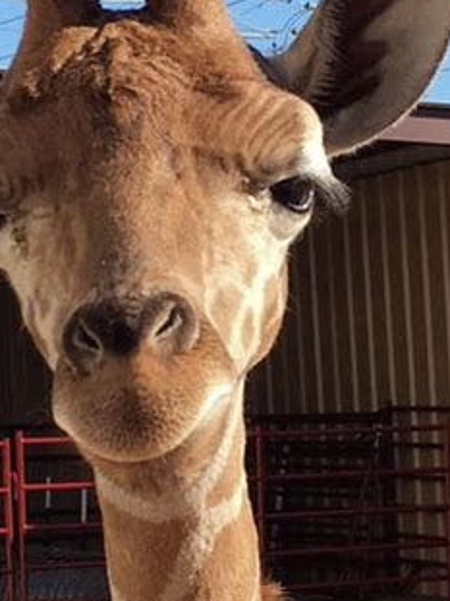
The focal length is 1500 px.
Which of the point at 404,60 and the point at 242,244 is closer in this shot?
the point at 242,244

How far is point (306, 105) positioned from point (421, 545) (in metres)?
9.75

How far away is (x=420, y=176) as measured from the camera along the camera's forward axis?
45.9 ft

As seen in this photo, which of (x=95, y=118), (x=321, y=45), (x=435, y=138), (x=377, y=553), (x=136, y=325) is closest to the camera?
(x=136, y=325)

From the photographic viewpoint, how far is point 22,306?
8.34 ft

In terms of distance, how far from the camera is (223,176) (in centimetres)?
237

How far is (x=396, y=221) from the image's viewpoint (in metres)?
14.4

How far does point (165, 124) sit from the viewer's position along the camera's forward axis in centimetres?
236

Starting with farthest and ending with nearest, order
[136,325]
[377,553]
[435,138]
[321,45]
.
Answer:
[377,553] → [435,138] → [321,45] → [136,325]

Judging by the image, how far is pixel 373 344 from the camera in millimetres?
14785

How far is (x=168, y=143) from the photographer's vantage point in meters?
2.34

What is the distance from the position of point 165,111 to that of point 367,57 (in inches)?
27.2

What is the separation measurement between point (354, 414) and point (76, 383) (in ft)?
40.8

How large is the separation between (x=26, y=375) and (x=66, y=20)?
15596 millimetres

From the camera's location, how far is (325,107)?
2.96 m

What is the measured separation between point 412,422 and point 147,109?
1214 centimetres

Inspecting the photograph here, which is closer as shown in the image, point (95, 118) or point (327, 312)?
point (95, 118)

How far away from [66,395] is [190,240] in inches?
13.4

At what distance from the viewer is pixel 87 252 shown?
7.18 feet

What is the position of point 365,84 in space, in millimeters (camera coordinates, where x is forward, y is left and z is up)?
(2952, -277, 425)

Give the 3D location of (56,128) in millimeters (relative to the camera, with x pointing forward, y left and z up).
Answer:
(2383, 267, 273)

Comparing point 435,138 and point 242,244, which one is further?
point 435,138

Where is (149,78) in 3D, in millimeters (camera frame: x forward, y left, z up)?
(2429, 122, 359)
